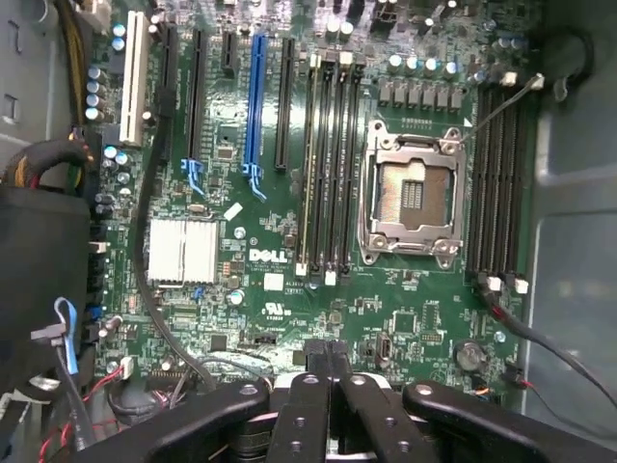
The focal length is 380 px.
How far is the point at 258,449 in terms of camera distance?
9.4cm

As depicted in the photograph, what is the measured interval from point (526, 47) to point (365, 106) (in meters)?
0.13

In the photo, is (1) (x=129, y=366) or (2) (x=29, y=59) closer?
(2) (x=29, y=59)

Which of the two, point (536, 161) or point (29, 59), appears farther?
point (536, 161)

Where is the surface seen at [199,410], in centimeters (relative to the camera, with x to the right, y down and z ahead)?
(-2.6, 4.2, 9.0)

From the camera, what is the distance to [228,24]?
26.6cm

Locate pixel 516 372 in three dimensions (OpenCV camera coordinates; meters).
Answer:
(0.149, 0.098, 0.269)

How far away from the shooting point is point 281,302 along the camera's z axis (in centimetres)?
27.2

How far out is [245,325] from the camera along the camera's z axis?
270 millimetres

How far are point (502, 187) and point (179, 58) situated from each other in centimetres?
24.9

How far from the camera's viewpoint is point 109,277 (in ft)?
0.87

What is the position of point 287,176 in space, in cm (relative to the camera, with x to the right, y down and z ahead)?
(-1.4, -4.3, 27.1)

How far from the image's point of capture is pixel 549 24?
27.6 cm

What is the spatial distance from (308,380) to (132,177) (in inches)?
8.42

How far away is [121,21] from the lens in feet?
0.86

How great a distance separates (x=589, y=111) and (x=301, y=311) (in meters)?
0.23

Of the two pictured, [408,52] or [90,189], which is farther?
[408,52]

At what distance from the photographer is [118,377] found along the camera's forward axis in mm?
260

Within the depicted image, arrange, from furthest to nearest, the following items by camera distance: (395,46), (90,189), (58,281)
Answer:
(395,46) → (90,189) → (58,281)

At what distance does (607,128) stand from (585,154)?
2.0cm

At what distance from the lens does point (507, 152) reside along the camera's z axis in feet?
0.91

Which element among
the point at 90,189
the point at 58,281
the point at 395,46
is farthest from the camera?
the point at 395,46

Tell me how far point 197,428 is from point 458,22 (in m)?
0.31
